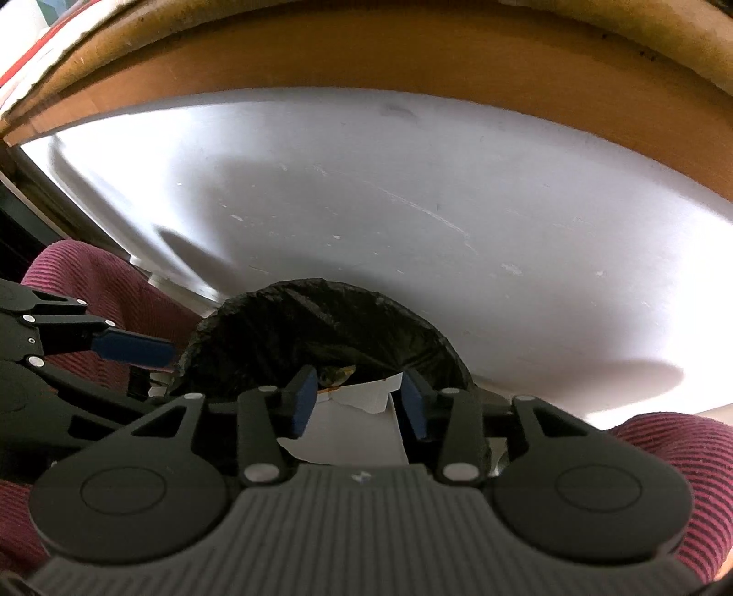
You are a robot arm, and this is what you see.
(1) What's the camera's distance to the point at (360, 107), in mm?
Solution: around 131 millimeters
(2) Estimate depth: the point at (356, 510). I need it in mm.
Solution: around 46 millimeters
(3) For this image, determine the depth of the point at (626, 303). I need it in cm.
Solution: around 15.5 centimeters
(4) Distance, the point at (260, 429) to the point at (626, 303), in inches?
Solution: around 7.7 inches
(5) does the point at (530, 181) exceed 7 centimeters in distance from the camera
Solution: yes
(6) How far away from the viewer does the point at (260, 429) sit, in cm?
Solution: around 7.3 centimeters
